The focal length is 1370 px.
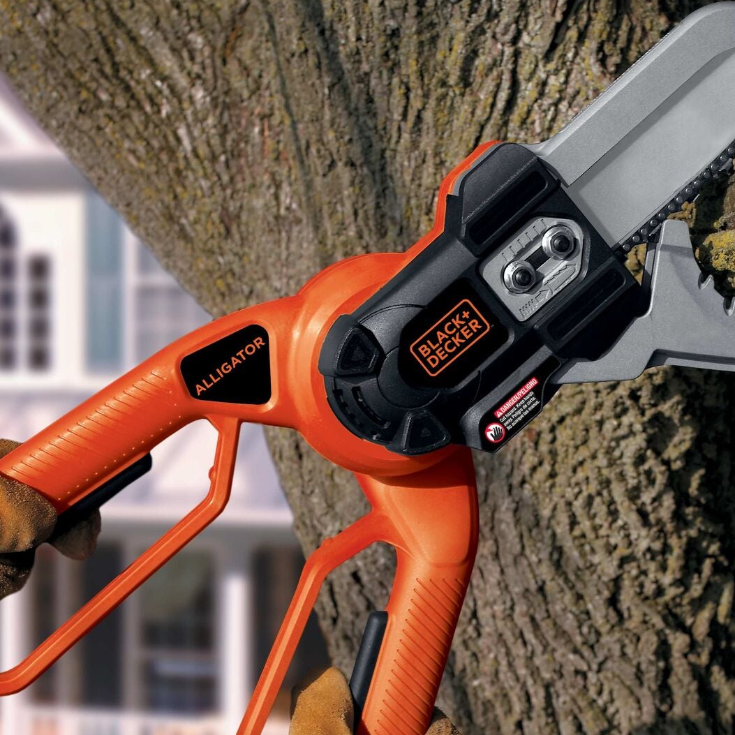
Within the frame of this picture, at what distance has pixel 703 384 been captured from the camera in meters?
1.76

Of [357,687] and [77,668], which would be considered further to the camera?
[77,668]

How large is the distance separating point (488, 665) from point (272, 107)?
2.79 feet

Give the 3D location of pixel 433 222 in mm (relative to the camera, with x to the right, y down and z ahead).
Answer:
(72, -156, 1496)

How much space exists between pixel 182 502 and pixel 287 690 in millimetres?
2163

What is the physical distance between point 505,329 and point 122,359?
9.59 m

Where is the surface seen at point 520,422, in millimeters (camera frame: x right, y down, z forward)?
(159, 57, 1423)

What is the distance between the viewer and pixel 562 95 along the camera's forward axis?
5.72 ft

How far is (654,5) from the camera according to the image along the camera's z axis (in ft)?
5.75

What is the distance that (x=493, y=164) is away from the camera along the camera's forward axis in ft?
4.59

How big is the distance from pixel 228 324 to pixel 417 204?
452 mm

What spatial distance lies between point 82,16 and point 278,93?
1.08ft

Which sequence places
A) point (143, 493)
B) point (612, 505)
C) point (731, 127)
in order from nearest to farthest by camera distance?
1. point (731, 127)
2. point (612, 505)
3. point (143, 493)

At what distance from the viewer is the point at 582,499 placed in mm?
1792

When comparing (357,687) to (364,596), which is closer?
(357,687)

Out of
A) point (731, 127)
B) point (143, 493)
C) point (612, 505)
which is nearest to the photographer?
point (731, 127)

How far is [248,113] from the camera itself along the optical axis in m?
2.03

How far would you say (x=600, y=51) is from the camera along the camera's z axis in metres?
1.74

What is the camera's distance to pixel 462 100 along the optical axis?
1.79 metres

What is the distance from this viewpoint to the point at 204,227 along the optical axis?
6.79ft

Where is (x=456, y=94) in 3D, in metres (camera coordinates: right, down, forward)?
(0.11, -0.35, 1.79)

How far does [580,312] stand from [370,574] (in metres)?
0.66

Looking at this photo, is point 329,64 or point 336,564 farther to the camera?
point 329,64
